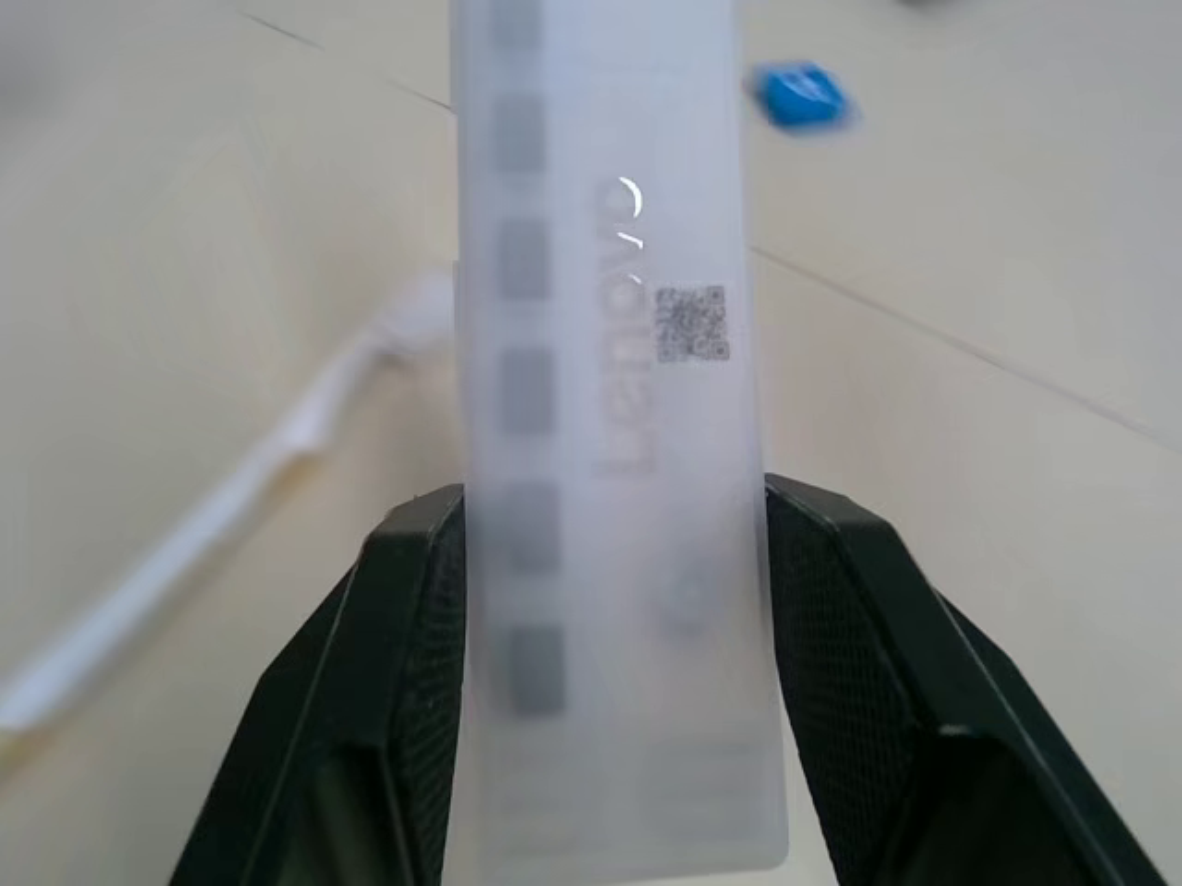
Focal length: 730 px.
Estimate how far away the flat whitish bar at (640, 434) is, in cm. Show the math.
Actual size ≈ 3.6 cm
Endpoints: (467, 444), (755, 429)
Size in the image = √((755 - 467)² + (444 - 429)²) = 288 px
Depth = focal length · actual size / size in the image = 730 · 3.6 / 288 = 9.1 cm
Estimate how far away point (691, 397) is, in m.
0.092
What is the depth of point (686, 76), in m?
0.097
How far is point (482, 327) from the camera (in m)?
0.094
